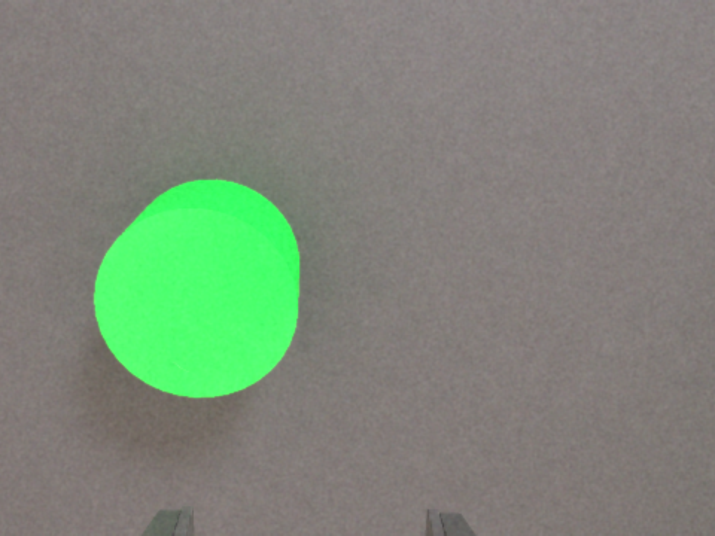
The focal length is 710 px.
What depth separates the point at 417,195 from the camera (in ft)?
0.584

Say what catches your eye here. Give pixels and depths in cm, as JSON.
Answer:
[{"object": "cap", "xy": [201, 289], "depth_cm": 15.0}]

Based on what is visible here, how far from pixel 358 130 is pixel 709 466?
138 mm

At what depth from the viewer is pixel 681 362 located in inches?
7.76

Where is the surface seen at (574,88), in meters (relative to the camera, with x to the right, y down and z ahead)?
(0.051, -0.042, 0.172)

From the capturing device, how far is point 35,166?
0.555 feet

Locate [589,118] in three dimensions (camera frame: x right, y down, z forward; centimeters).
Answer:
(5.5, -3.6, 17.5)

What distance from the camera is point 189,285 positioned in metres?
0.150

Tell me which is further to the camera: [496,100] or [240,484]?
[240,484]

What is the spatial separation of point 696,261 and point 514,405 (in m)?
0.059

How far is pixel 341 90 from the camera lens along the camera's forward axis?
6.65 inches

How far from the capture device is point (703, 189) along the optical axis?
0.182m

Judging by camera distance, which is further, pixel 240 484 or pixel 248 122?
pixel 240 484

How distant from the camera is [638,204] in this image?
0.182 meters

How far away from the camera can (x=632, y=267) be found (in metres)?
0.188

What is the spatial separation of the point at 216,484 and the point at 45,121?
0.354 feet

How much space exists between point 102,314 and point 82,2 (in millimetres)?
71
